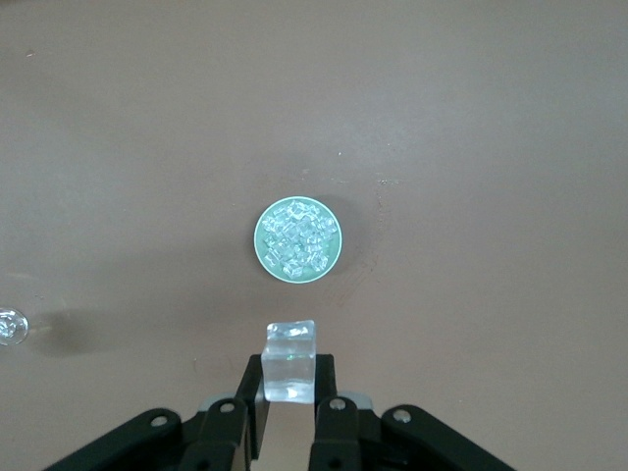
> Depth of the point at (486, 50) from the viewer? A rough figure will do.
approx. 59 centimeters
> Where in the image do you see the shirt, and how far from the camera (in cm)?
shirt not found
> Looking at this photo, what's the depth of the dish? A rough figure will do.
approx. 59 centimeters
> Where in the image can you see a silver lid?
not in this picture
> What is the distance between the camera and the point at (244, 65)? A rough figure will do.
approx. 59 centimeters
